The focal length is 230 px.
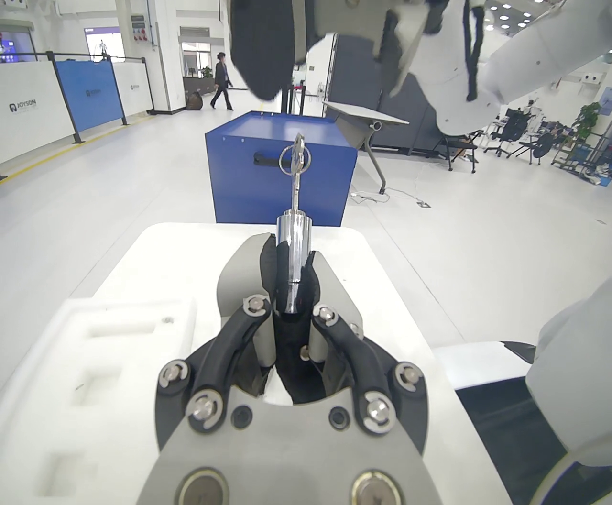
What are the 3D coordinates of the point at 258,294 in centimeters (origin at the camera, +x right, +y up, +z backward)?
(-1.4, -1.6, -9.3)

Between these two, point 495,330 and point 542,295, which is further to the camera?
point 542,295

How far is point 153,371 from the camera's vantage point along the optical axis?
0.921 ft

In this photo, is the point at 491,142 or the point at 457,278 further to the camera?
the point at 491,142

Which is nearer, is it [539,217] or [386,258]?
[386,258]

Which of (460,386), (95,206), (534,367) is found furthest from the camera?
(95,206)

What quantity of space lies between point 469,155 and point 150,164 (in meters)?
5.49

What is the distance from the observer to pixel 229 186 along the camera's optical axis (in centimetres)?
65.9

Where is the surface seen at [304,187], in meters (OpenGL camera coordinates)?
(0.034, 0.196, -0.653)

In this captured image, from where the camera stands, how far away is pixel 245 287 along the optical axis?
98mm

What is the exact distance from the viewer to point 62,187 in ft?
6.72

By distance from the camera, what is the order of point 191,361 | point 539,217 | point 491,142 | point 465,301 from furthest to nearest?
point 491,142 > point 539,217 > point 465,301 > point 191,361

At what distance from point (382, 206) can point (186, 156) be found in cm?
255.0

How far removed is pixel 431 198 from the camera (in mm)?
2648

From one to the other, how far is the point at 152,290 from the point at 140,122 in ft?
18.66

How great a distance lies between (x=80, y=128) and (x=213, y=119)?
2.62 m

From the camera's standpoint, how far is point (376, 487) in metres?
0.04

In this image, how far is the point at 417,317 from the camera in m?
1.24

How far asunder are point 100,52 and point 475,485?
22.900 ft

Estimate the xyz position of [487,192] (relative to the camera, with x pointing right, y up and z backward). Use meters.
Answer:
(2.659, 0.876, -2.995)

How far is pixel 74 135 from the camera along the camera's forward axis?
315.6 centimetres

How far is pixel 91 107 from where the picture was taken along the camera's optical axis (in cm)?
338.1

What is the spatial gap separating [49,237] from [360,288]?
81.12 inches
